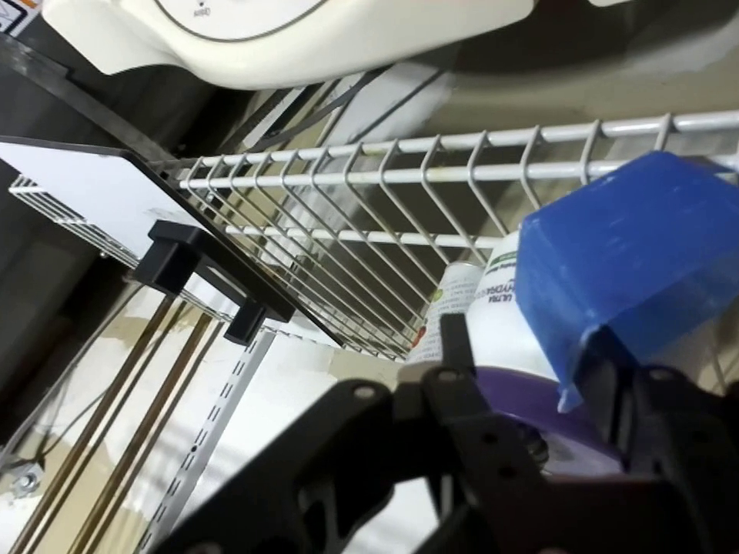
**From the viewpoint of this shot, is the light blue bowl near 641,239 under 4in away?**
No

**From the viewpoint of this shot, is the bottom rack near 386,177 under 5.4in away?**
No

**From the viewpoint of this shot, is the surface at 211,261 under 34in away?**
Yes

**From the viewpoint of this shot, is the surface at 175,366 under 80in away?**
Yes

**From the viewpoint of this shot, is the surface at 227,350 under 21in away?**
No

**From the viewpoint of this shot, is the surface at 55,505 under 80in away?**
Yes

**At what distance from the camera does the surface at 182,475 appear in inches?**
28.1

